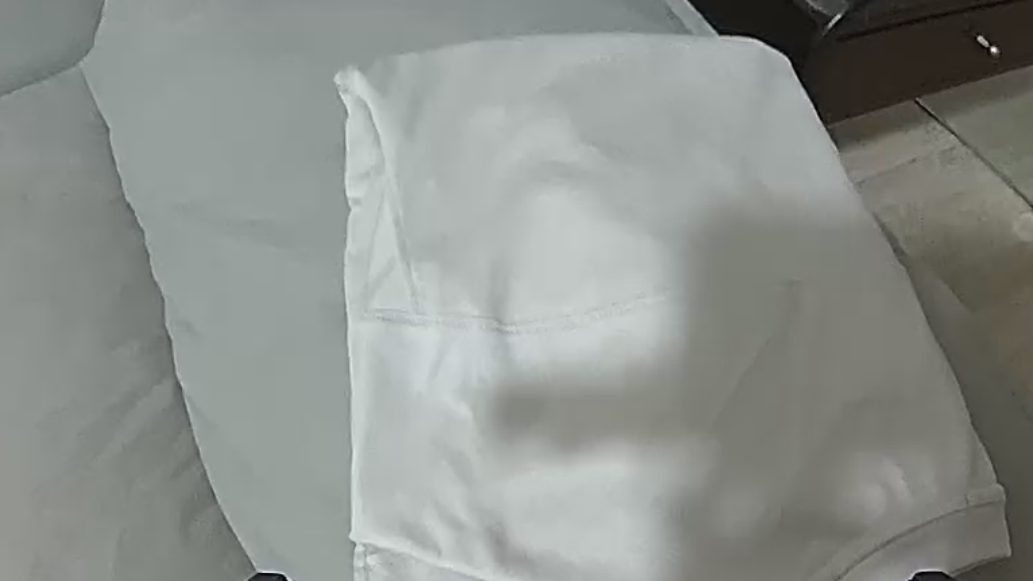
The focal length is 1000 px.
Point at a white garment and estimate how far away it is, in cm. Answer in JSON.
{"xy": [652, 372], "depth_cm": 35.0}
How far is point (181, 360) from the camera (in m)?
0.42
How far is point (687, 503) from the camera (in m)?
0.33
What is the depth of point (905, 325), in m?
0.36
